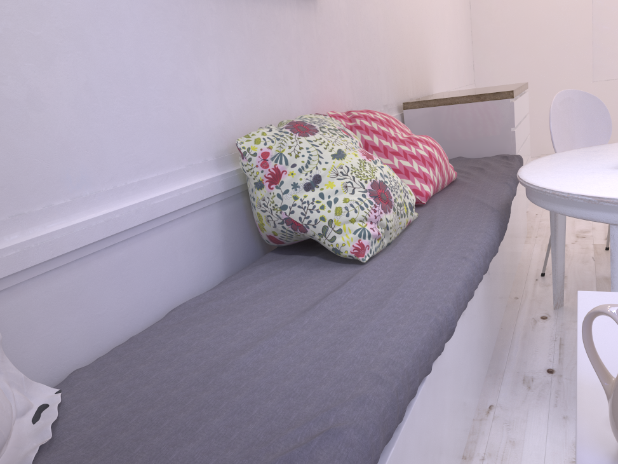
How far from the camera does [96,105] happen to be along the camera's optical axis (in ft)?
4.42

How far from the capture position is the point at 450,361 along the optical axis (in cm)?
138

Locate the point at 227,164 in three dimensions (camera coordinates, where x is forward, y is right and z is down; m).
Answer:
(1.83, -0.26, -0.22)

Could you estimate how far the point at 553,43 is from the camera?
18.7 ft

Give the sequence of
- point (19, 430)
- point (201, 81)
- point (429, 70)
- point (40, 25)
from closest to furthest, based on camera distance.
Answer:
1. point (19, 430)
2. point (40, 25)
3. point (201, 81)
4. point (429, 70)

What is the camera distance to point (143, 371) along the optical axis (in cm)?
116

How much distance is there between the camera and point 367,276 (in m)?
1.52

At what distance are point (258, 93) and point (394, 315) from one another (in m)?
1.08

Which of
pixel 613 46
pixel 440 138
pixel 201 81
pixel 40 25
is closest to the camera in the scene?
pixel 40 25

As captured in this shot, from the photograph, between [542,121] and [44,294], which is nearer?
[44,294]

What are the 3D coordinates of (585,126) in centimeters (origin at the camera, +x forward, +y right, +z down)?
(267, 132, -51)

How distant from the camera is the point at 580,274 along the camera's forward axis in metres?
2.62

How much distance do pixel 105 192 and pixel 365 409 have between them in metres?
0.82

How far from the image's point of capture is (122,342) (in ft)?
4.65

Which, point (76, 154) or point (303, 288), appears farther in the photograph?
point (303, 288)

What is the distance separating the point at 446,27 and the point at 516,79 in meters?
1.48

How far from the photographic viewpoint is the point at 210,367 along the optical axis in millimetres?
1144

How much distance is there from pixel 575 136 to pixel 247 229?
1.71m

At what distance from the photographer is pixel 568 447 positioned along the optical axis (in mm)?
1485

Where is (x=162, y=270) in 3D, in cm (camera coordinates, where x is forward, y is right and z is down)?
(155, -40, 11)

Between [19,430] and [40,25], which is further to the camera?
[40,25]

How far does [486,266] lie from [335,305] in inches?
22.5

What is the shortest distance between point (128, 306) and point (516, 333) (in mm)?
1449
